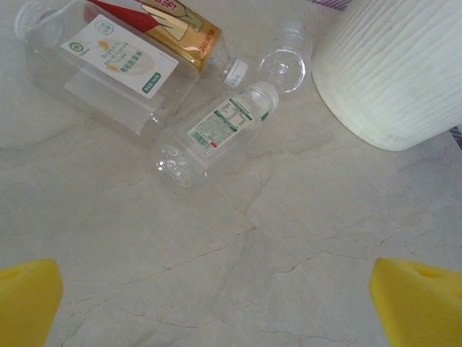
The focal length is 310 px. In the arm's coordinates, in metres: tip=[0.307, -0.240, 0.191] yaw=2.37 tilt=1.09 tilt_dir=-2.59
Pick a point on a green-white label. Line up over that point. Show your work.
Green-white label: pixel (213, 130)
Where the gripper would land: (117, 324)
Offset right in the image: about 0.047 m
Offset up in the image: about 0.144 m
Image right, in the arm's axes = (cos(yaw), sin(yaw)) = (cos(2.37), sin(2.37)) = (-0.717, 0.697)
Image up, in the arm's axes = (-sin(yaw), cos(yaw)) = (-0.697, -0.717)
Move = offset right * image right + offset up * image up = 0.047 * (-0.717, 0.697) + 0.144 * (-0.697, -0.717) = (-0.134, -0.070) m
Target = tip + move = (0.307, -0.240) + (-0.134, -0.070) = (0.173, -0.310) m
Length of the move = sqrt((-0.134)^2 + (-0.070)^2) = 0.151 m
Lined up to begin with (within 0.02 m)? 0.151 >= 0.02, so no
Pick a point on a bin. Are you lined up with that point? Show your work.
Bin: pixel (406, 55)
Where the gripper would land: (117, 324)
Offset right in the image: about 0.253 m
Offset up in the image: about 0.264 m
Image right, in the arm's axes = (cos(yaw), sin(yaw)) = (cos(2.37), sin(2.37)) = (-0.717, 0.697)
Image up, in the arm's axes = (-sin(yaw), cos(yaw)) = (-0.697, -0.717)
Move = offset right * image right + offset up * image up = 0.253 * (-0.717, 0.697) + 0.264 * (-0.697, -0.717) = (-0.365, -0.013) m
Target = tip + move = (0.307, -0.240) + (-0.365, -0.013) = (-0.058, -0.253) m
Length of the move = sqrt((-0.365)^2 + (-0.013)^2) = 0.365 m
Lined up (within 0.02 m)? 0.365 >= 0.02, so no
